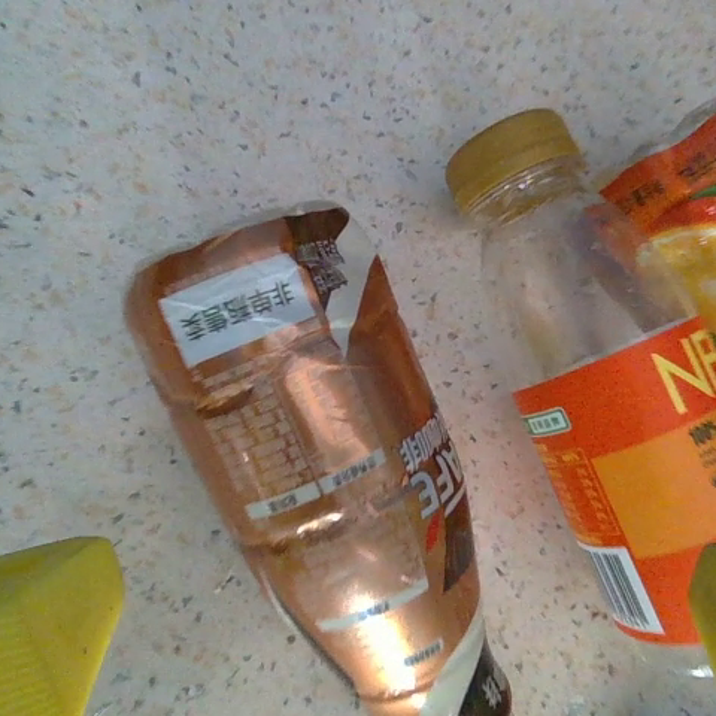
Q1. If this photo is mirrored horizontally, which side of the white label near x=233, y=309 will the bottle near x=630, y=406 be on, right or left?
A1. left

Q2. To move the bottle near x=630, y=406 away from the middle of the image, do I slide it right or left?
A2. right

